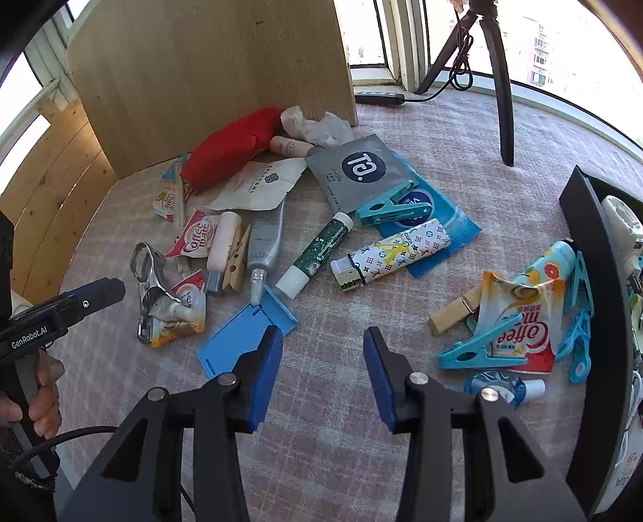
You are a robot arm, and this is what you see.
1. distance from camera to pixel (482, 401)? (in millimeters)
58 mm
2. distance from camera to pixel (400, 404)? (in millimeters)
66 mm
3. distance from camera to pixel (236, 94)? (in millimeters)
241 mm
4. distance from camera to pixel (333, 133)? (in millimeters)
218 mm
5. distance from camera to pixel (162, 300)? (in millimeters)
182 mm
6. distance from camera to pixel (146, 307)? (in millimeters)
182 mm
